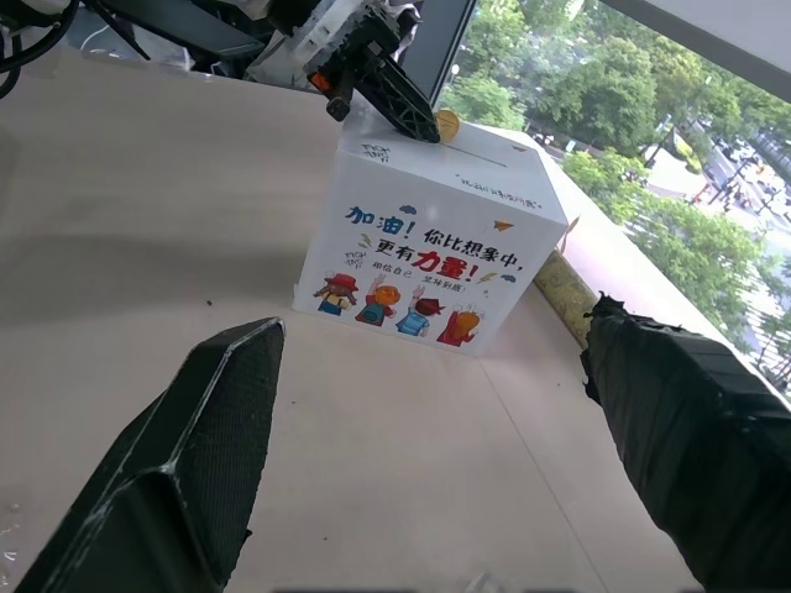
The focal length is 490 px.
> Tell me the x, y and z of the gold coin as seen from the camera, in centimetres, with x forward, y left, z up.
(37.5, -4.8, 13.4)
